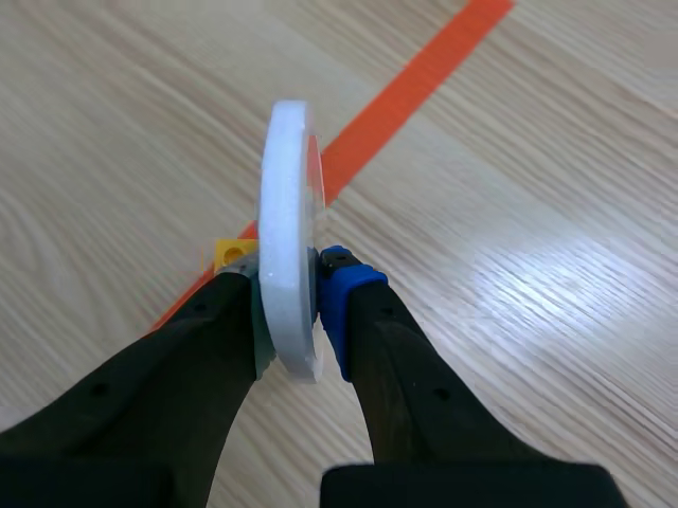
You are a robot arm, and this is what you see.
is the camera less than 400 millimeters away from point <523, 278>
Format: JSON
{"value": true}
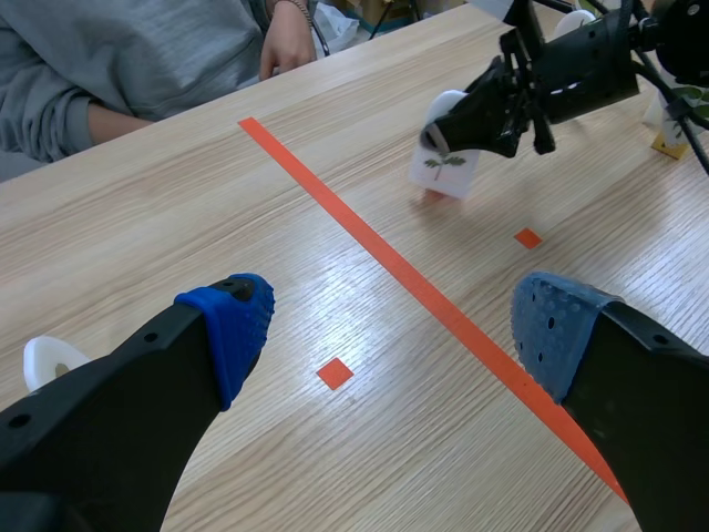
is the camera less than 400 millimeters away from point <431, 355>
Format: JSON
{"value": true}
